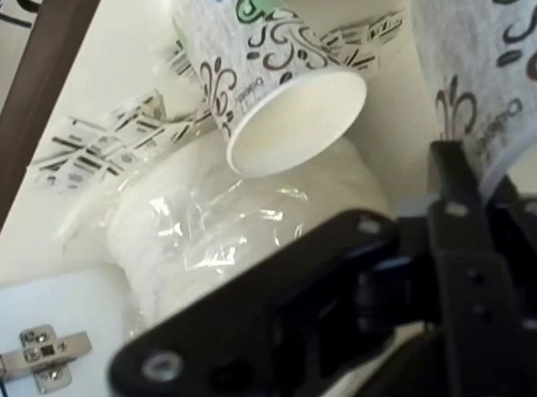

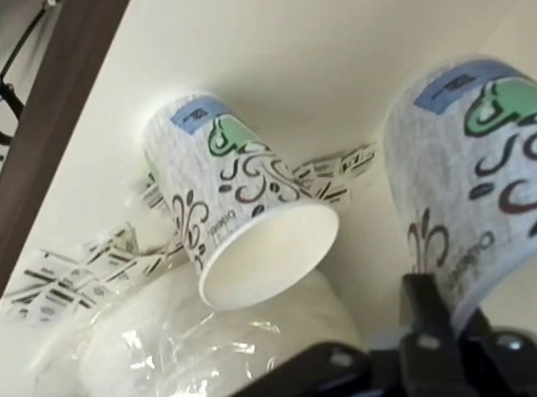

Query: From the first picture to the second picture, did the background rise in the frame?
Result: no
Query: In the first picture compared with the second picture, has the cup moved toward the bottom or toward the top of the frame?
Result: toward the top
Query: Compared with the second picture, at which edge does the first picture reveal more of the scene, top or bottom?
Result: bottom
